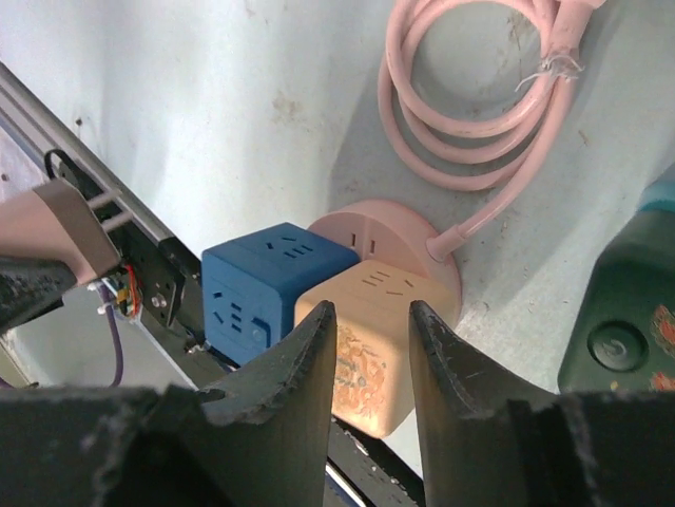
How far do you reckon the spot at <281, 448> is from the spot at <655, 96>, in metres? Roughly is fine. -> I'd say 0.19 m.
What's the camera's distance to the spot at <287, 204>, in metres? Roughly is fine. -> Its depth is about 0.31 m.
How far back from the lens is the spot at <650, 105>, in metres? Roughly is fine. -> Maybe 0.17 m.
